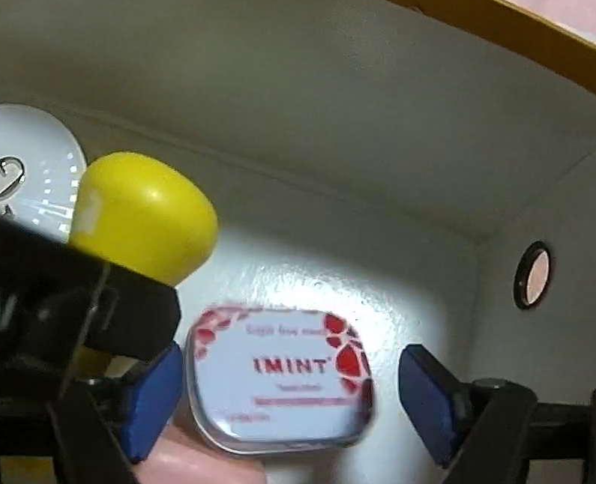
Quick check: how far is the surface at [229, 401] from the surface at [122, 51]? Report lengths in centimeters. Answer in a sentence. My estimate is 11.9 cm.
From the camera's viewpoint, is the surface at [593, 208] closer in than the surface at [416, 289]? Yes
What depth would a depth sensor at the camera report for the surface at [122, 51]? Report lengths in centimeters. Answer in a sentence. It's about 17.3 cm away.
